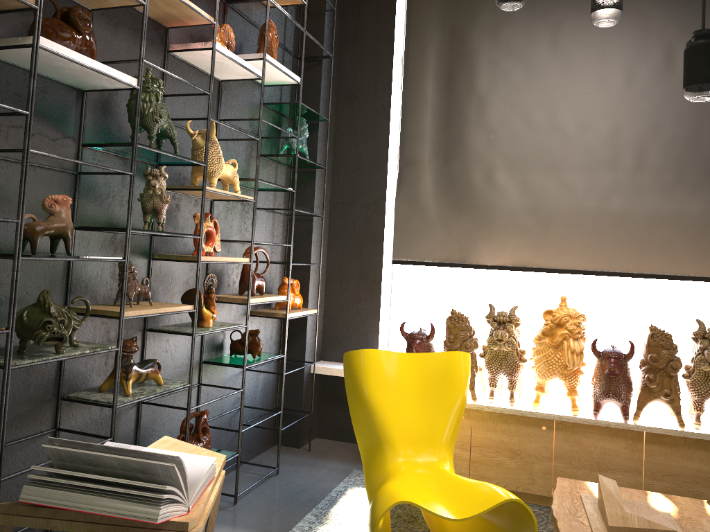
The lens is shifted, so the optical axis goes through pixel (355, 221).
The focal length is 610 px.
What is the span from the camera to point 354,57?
15.2ft

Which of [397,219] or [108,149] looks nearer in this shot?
[108,149]

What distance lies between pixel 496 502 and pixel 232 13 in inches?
113

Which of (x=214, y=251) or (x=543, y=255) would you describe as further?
(x=543, y=255)

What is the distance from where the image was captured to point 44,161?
7.57ft

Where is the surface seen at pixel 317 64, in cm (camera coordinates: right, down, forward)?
(-27, -112, 439)

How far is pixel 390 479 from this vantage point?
104 inches

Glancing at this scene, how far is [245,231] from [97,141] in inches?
52.3

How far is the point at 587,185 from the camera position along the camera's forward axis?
402cm

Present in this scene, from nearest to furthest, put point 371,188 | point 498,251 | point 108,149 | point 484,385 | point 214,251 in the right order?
point 108,149, point 214,251, point 484,385, point 498,251, point 371,188

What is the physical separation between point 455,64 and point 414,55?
318mm

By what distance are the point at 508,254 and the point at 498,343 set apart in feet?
2.75

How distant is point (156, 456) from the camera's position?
1704 mm

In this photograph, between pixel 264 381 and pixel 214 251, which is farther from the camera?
pixel 264 381

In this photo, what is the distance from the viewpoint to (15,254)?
1.88 m

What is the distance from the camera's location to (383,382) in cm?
294

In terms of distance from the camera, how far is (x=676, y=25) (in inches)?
154

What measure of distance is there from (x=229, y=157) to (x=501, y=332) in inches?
72.9

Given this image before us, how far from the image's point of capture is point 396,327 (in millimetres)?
4658

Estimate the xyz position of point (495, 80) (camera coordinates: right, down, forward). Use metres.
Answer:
(0.97, -0.98, 4.25)

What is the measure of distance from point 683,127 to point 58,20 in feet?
11.7

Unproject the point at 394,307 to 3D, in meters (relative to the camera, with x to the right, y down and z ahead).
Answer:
(0.30, 0.65, 4.66)

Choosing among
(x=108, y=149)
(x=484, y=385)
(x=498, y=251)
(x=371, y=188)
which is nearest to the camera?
(x=108, y=149)
